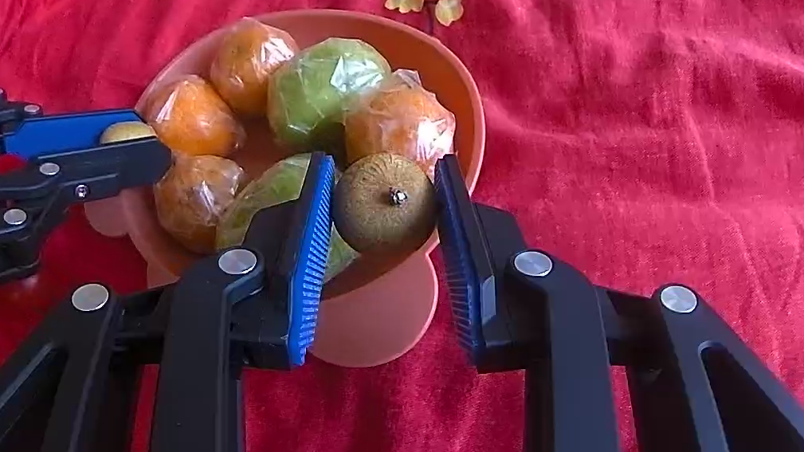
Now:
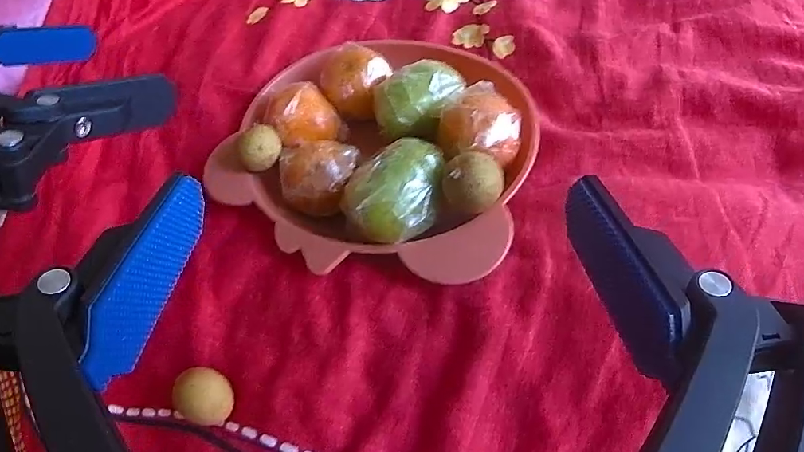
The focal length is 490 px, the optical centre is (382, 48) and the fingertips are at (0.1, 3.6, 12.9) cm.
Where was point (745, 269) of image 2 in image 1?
[772, 349]
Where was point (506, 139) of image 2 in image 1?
[434, 153]
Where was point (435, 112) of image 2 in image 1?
[338, 115]
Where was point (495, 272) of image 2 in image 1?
[411, 352]
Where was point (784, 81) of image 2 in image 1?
out of view
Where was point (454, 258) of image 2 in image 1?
[355, 332]
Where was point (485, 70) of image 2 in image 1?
[417, 48]
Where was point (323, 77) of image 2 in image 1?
[213, 67]
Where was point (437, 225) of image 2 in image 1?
[334, 281]
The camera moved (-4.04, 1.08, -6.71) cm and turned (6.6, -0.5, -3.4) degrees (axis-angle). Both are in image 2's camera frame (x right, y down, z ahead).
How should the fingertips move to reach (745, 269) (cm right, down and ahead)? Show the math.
Same point in image 1: (772, 349)
Lens distortion: too large to triangulate
Estimated depth ~ 13.7 cm
Right of the camera ~ 14.1 cm
Down from the camera ~ 8.6 cm
From the fingertips = (right, down, depth) - fingertips = (14.1, 8.6, 13.7) - (0.1, 3.6, 12.9) = (14.0, 5.0, 0.8) cm
Would closing now pinch that exact spot? no
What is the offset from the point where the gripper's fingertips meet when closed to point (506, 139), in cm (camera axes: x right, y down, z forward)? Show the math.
Same point in image 1: (434, 153)
Lens distortion: small
Corrected for the turn = (434, 153) rotated by (-6.6, 0.5, 3.4) degrees = (432, 217)
Parallax in y = 217 - 139 = 78 px
Pixels from centre = 217 - 48 = 169 px
Depth = (focal length * move down - pixels from centre * move ahead) / parallax = (490 * 1.08 - 169 * (-6.71)) / 78 = (529.2 - (-1133.99)) / 78 = 1663.19 / 78 = 21.3 cm
Right of the camera ~ 5.6 cm
Down from the camera ~ 4.1 cm
From the fingertips = (right, down, depth) - fingertips = (5.6, 4.1, 21.3) - (0.1, 3.6, 12.9) = (5.5, 0.5, 8.4) cm
Would closing now pinch that exact spot? no
